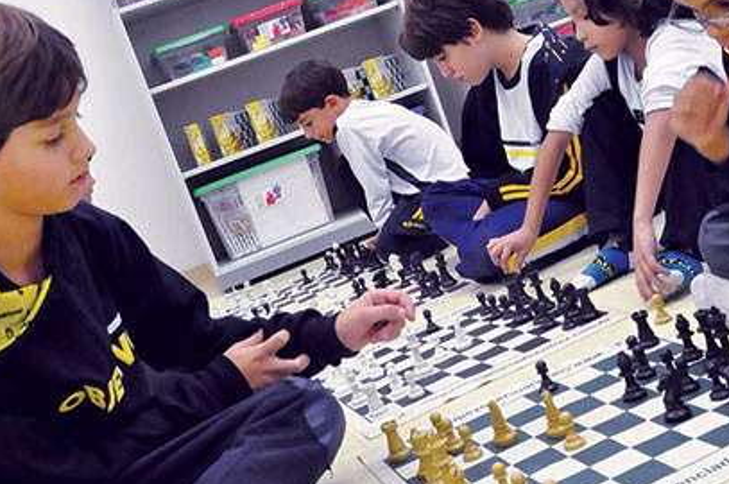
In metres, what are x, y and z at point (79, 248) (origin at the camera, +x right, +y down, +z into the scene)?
(-0.38, 0.01, 1.37)

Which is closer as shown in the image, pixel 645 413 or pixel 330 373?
pixel 645 413

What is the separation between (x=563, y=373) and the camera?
1.56 meters

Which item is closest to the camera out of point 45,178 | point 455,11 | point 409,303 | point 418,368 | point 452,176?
point 45,178

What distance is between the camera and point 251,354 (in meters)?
1.45

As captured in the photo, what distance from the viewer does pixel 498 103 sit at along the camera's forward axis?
2.45 m

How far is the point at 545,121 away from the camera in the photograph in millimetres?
2317

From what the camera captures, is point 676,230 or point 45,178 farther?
point 676,230

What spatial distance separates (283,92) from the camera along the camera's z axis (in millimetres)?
3133

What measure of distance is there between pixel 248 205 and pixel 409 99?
0.77 m

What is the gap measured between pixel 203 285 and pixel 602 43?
244 centimetres

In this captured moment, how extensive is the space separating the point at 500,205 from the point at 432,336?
55 cm

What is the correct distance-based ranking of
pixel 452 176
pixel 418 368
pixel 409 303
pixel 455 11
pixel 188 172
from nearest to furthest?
pixel 409 303
pixel 418 368
pixel 455 11
pixel 452 176
pixel 188 172

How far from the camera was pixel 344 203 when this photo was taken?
14.0ft

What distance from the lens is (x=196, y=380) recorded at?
141cm

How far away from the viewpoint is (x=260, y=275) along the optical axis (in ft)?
12.3

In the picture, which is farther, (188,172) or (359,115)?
(188,172)

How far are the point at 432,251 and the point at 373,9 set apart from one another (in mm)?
1274

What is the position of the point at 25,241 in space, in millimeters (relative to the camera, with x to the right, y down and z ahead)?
(-422, -1, 1287)

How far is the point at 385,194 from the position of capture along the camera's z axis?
2942mm

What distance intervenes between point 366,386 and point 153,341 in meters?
0.39

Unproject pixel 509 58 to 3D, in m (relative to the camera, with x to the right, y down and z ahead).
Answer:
(0.33, -0.42, 2.35)

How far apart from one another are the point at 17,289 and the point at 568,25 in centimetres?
288
